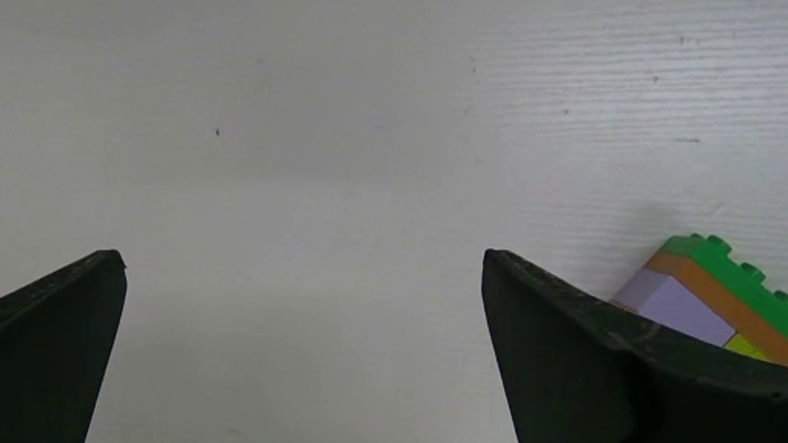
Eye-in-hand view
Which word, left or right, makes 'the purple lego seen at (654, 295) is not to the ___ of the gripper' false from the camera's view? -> Right.
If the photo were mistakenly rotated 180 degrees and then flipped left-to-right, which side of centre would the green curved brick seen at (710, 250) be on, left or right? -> Right.
